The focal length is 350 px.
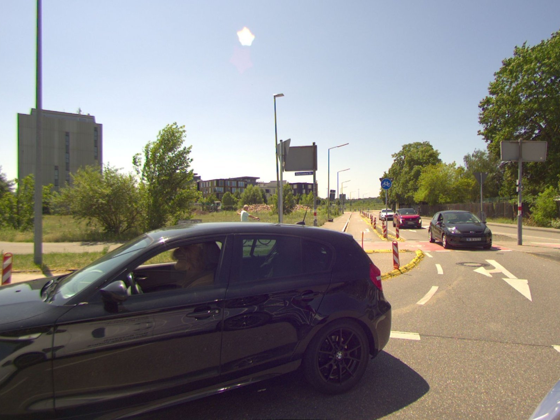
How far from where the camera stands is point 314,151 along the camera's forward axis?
50.6 feet

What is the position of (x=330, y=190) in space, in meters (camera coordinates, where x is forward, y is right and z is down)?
(38.98, 5.78, -2.08)

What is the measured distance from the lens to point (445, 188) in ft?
171

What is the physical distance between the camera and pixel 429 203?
6344cm

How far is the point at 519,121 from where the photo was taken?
121 ft

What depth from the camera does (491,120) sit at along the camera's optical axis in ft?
138

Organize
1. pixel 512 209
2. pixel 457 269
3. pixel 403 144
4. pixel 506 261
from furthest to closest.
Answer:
pixel 403 144, pixel 512 209, pixel 506 261, pixel 457 269

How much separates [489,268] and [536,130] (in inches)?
1715

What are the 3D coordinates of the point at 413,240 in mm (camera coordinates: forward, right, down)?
(16354, 6387, 1422)

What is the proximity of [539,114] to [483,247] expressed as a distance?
37361 mm

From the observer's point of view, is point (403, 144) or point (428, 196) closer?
point (428, 196)

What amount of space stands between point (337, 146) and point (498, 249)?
29.6 m

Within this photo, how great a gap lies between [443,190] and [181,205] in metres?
46.3

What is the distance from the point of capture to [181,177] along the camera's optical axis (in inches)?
772

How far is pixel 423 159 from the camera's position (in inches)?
2398

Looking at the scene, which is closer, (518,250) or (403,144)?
(518,250)

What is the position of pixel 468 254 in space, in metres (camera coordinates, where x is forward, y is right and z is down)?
(11.15, 6.20, 1.42)

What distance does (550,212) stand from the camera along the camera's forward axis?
26.6m

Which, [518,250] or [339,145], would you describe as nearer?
[518,250]

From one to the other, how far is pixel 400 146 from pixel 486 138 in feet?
102

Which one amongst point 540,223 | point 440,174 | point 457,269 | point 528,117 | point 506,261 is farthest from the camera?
point 440,174

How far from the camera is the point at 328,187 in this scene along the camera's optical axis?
40613mm

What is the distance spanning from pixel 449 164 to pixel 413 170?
6116 millimetres
